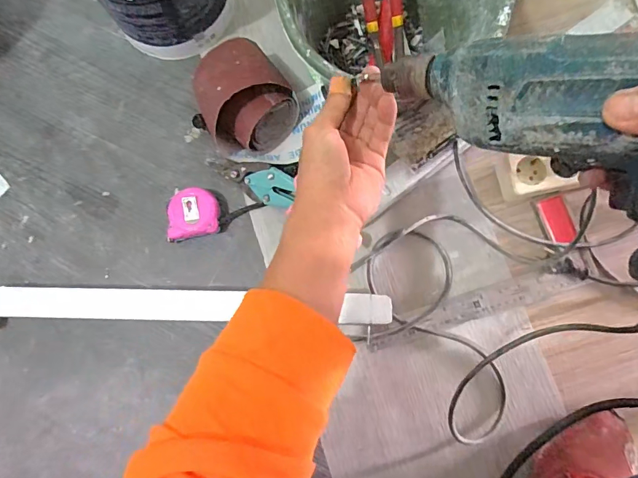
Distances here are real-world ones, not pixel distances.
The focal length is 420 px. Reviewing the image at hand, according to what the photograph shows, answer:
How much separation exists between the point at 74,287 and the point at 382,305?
41.9cm

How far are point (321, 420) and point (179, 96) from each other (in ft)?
1.661

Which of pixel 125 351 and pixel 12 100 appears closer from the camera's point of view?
pixel 125 351

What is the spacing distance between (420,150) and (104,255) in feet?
1.456

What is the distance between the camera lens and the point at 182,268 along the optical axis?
57.8 centimetres

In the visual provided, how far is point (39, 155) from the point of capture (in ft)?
1.967

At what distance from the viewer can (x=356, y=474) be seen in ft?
1.740

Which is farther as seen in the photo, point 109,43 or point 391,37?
point 109,43

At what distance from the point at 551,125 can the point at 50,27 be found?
694 mm

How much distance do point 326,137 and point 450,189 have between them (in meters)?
0.283

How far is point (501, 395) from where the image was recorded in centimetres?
53.3

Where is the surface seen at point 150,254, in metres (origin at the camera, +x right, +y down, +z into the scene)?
(-0.231, 0.021, 0.579)

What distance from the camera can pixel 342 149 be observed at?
0.355 meters

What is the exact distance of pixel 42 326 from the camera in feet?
1.834

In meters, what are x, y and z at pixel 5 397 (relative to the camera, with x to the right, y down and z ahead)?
(-0.409, 0.207, 0.552)

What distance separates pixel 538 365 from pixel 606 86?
41.4 centimetres

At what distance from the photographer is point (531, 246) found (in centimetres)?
55.0

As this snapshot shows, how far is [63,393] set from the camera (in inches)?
21.72

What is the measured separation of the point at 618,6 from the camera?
1.886 ft

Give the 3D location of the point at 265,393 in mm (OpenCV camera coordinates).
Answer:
(-32, 92, 253)

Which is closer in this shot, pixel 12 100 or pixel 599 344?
pixel 599 344
